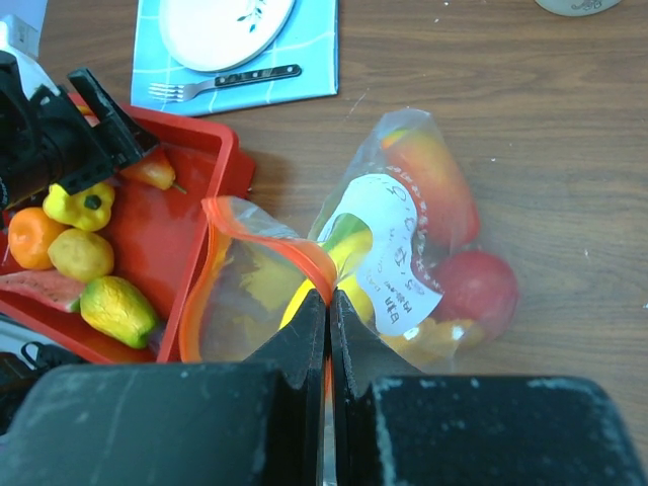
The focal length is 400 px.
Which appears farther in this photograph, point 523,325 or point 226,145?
point 226,145

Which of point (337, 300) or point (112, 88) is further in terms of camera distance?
point (112, 88)

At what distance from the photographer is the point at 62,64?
626 mm

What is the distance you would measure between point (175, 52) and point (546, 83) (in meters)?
0.45

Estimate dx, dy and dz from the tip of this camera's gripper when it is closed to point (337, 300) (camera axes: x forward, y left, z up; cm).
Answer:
(-2.0, -0.3, 0.1)

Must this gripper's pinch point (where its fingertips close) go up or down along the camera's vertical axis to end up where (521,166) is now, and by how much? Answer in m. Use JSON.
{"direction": "up", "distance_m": 0.098}

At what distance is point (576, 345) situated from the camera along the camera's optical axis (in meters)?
0.35

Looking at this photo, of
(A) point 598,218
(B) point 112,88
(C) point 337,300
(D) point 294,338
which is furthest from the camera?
(B) point 112,88

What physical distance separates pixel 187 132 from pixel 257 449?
1.494 feet

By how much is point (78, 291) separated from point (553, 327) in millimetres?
540

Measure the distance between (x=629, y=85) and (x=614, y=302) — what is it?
0.643 feet

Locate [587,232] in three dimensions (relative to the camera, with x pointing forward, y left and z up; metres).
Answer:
(0.357, -0.231, 0.015)

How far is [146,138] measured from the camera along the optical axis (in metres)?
0.46

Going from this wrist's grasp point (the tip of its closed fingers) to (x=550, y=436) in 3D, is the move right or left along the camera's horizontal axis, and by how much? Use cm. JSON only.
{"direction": "right", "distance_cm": 1.8}

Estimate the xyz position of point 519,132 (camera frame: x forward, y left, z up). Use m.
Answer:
(0.384, -0.183, 0.114)

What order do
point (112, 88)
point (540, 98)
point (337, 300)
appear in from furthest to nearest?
point (112, 88) → point (540, 98) → point (337, 300)

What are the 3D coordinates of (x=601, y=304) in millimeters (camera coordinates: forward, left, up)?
(348, -238, -49)

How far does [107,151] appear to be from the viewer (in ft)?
1.34

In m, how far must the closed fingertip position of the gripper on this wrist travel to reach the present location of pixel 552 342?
0.30

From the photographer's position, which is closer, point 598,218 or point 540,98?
point 598,218

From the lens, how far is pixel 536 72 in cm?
38.4

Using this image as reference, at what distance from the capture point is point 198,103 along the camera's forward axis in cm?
51.4

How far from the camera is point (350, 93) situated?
1.475 ft

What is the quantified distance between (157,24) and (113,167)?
0.889ft

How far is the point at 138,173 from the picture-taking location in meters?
0.50

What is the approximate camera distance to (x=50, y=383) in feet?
0.11

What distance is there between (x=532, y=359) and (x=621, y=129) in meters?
0.22
